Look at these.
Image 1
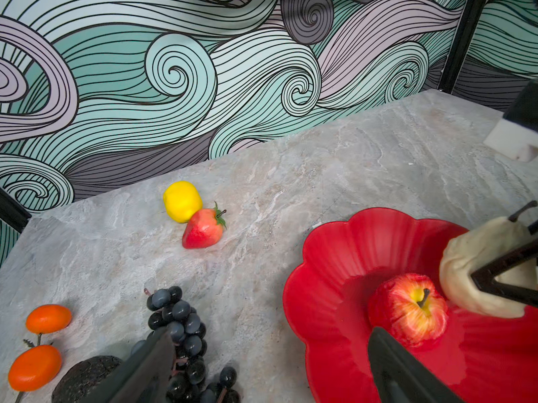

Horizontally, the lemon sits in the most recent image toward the left.
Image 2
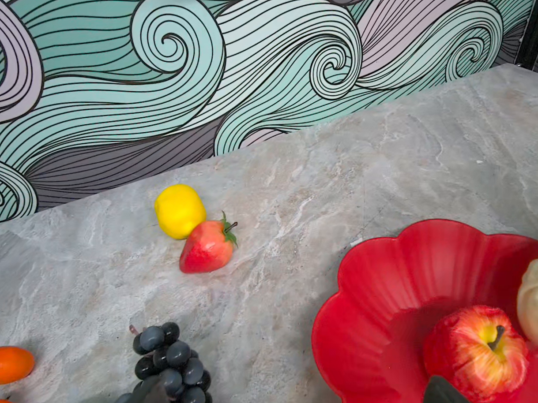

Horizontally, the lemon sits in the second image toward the left.
